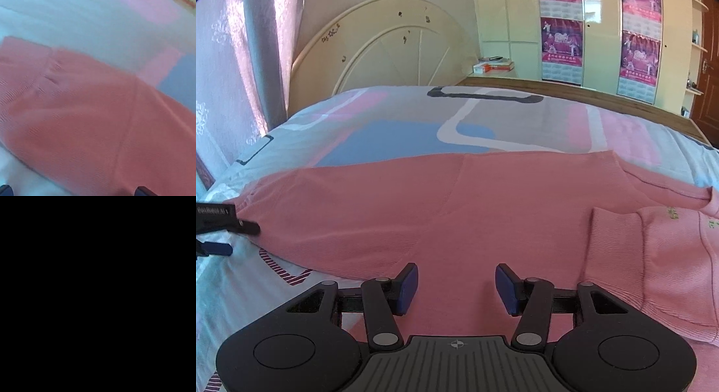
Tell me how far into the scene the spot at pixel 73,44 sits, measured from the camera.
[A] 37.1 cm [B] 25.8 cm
B
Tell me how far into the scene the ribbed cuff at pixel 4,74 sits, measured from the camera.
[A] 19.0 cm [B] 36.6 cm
A
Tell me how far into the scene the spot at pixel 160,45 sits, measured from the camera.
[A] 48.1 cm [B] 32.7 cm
B
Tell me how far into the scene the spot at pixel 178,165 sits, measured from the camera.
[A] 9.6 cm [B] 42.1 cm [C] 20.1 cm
C
